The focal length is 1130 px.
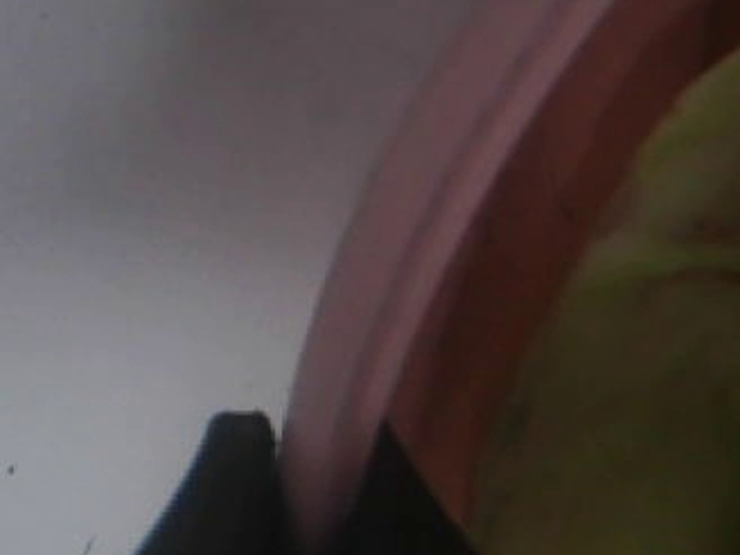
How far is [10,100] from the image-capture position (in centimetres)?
17.7

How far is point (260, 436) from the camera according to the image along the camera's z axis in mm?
109

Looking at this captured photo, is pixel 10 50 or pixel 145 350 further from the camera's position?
pixel 145 350

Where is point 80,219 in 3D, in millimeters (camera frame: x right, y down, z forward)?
(-50, -10, 190)

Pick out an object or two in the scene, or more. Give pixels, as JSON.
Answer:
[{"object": "pink plate", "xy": [470, 154]}, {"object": "sandwich", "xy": [673, 382]}]

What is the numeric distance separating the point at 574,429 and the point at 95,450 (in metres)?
0.12

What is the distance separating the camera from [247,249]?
8.06 inches

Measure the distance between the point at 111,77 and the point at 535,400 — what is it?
95 millimetres

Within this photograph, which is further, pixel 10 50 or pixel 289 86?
pixel 289 86

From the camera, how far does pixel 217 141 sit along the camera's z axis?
0.633 ft

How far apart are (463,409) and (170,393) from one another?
0.10 meters

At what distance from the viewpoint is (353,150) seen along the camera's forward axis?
0.668 ft

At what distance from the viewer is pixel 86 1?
6.87 inches

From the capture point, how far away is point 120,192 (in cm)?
19.1

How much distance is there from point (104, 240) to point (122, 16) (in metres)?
0.04

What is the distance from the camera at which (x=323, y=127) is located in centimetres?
20.0

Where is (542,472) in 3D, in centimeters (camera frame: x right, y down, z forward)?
(1.8, 2.1, 12.5)

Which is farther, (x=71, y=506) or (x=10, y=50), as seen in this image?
(x=71, y=506)
